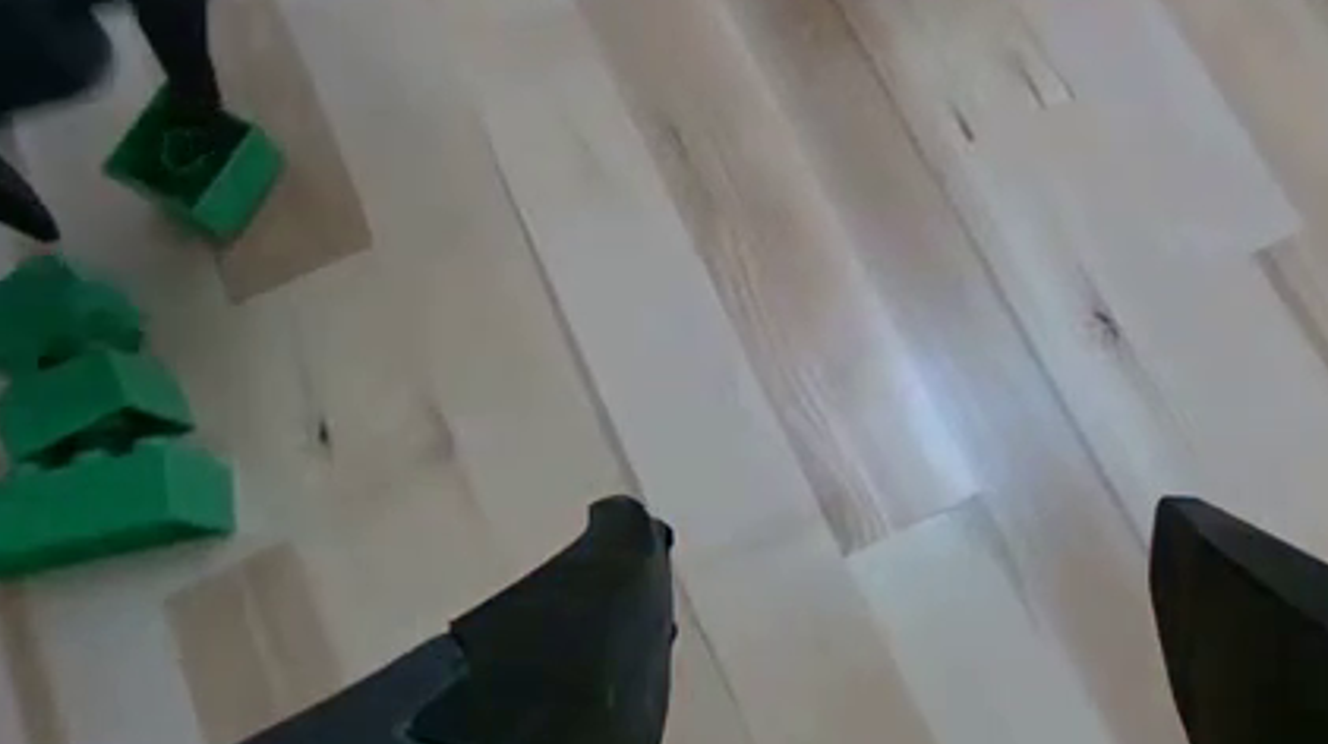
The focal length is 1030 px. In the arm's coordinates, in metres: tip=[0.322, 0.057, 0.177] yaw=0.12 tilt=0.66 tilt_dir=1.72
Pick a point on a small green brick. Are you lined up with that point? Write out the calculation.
Small green brick: at (96, 401)
Spot straight below the gripper: (860, 636)
Gap right in the image ≈ -0.203 m
Gap up in the image ≈ 0.057 m
Image right, in the arm's axes = (cos(yaw), sin(yaw)) = (cos(0.12), sin(0.12)) = (0.993, 0.120)
Image up, in the arm's axes = (-sin(yaw), cos(yaw)) = (-0.120, 0.993)
Move = gap right * image right + gap up * image up = -0.203 * (0.993, 0.120) + 0.057 * (-0.120, 0.993) = (-0.208, 0.032) m
New position = tip + move = (0.322, 0.057) + (-0.208, 0.032) = (0.114, 0.089) m
Length of the move = sqrt((-0.208)^2 + 0.032^2) = 0.210 m
Lined up (within 0.02 m)? 0.210 >= 0.02, so no
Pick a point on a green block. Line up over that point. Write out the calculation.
Green block: at (118, 505)
Spot straight below the gripper: (860, 636)
Gap right in the image ≈ -0.192 m
Gap up in the image ≈ 0.029 m
Image right, in the arm's axes = (cos(yaw), sin(yaw)) = (cos(0.12), sin(0.12)) = (0.993, 0.120)
Image up, in the arm's axes = (-sin(yaw), cos(yaw)) = (-0.120, 0.993)
Move = gap right * image right + gap up * image up = -0.192 * (0.993, 0.120) + 0.029 * (-0.120, 0.993) = (-0.194, 0.006) m
New position = tip + move = (0.322, 0.057) + (-0.194, 0.006) = (0.128, 0.063) m
Length of the move = sqrt((-0.194)^2 + 0.006^2) = 0.194 m
Lined up before moving (within 0.02 m)? 0.194 >= 0.02, so no
